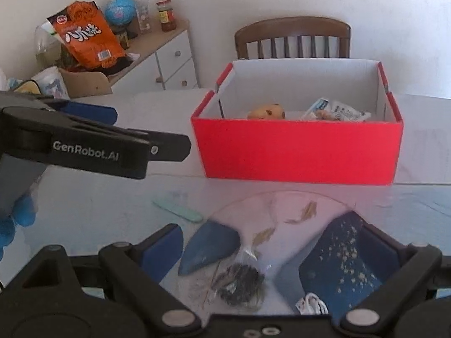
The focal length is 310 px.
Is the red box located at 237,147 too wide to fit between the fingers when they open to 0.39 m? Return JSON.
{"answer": false}

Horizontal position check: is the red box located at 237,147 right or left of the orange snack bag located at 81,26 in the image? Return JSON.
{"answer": "right"}

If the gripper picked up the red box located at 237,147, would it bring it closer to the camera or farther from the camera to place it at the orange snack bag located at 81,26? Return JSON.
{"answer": "farther"}

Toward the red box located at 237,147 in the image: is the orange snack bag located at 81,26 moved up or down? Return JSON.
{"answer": "down"}

